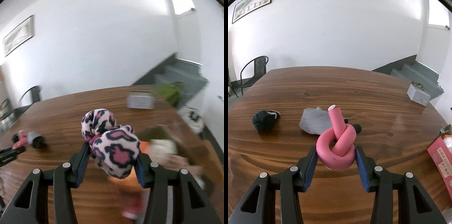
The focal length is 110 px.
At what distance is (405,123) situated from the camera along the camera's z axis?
281mm

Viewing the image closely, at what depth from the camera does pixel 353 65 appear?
171.1cm

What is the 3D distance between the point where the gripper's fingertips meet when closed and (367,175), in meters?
0.066

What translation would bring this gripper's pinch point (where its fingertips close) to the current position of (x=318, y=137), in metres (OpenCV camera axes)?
(-0.040, 0.006, 0.086)

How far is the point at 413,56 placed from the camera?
4.808 feet

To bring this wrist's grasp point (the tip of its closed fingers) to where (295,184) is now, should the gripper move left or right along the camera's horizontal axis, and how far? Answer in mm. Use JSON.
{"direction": "left", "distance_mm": 26}

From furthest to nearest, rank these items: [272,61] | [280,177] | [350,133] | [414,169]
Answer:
[272,61] → [414,169] → [350,133] → [280,177]

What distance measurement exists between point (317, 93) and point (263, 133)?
0.211 meters

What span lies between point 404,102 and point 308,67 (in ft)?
1.737

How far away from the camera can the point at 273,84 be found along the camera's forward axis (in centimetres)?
38.6

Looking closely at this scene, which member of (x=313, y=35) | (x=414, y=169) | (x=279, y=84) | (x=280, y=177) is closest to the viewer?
(x=280, y=177)

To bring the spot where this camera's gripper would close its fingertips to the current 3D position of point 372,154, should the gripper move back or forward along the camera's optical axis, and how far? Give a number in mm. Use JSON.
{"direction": "forward", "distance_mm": 66}

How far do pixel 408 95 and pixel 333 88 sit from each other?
373mm

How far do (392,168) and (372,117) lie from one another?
14.8 centimetres

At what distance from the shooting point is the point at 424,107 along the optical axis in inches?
15.69

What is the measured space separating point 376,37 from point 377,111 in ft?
5.536

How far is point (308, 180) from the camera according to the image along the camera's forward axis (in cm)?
6.7

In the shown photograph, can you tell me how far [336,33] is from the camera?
133.5 centimetres

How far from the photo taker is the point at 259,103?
11.02 inches

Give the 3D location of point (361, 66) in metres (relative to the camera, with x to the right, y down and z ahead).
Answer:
(0.371, -0.797, 1.718)

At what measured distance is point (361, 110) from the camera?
0.298 meters

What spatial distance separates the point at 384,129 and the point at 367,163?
0.644ft

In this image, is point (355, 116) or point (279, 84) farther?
point (279, 84)

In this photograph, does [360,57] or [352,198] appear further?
[360,57]

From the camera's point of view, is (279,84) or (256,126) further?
(279,84)

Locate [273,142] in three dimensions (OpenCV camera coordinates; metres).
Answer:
(-0.139, 0.062, 0.184)

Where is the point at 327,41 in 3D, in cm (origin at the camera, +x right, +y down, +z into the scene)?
(-19.0, -114.2, 142.4)
